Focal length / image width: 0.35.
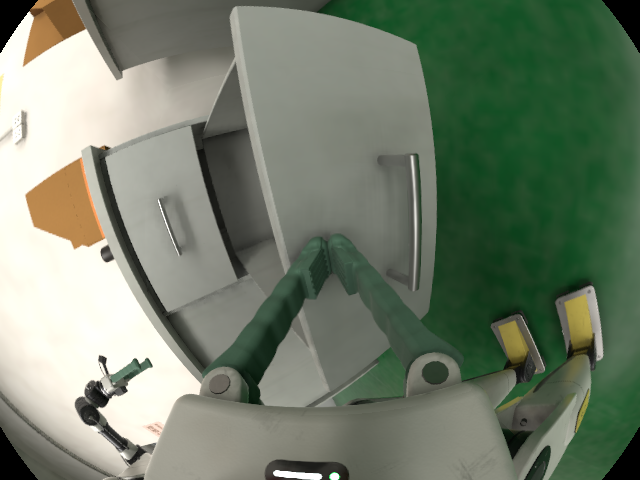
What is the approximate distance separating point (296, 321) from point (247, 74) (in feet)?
1.171

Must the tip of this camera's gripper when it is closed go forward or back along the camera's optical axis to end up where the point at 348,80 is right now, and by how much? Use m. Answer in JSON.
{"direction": "back", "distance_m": 0.027}

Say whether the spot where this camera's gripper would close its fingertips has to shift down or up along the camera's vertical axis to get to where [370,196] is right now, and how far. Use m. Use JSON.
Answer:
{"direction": "up", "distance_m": 0.049}

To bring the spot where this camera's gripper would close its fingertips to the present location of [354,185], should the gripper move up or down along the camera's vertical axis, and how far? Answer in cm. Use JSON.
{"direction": "up", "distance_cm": 5.5}

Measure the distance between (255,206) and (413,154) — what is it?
60.9 cm

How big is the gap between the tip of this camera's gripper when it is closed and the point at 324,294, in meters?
0.041

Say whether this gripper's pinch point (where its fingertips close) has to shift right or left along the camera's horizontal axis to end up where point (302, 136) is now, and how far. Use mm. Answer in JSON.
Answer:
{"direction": "left", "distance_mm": 20}

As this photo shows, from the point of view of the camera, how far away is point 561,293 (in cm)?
27.4

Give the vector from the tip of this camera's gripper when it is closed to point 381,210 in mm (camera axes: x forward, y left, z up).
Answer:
(29, -51, 38)

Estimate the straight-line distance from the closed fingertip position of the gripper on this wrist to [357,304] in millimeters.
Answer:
79

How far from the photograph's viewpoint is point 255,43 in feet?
0.340

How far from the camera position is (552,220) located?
0.275 meters

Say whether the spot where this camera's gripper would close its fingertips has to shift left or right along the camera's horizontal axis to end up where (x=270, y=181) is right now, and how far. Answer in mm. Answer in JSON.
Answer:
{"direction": "left", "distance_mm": 40}

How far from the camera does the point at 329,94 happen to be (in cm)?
14.4

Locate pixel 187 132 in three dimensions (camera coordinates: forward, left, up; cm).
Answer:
(39.2, 29.2, 23.7)

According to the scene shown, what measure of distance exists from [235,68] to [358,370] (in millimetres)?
395

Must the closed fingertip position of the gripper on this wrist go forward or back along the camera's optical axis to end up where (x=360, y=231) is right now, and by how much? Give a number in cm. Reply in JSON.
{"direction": "forward", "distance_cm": 2.0}

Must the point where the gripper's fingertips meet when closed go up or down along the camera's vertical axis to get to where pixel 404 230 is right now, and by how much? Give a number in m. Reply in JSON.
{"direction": "up", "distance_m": 0.021}

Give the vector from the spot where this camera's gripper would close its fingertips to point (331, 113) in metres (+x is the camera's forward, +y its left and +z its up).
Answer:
(-0.026, -0.001, 0.106)

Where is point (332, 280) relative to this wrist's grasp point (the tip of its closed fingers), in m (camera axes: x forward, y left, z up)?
(0.017, -0.003, -0.025)
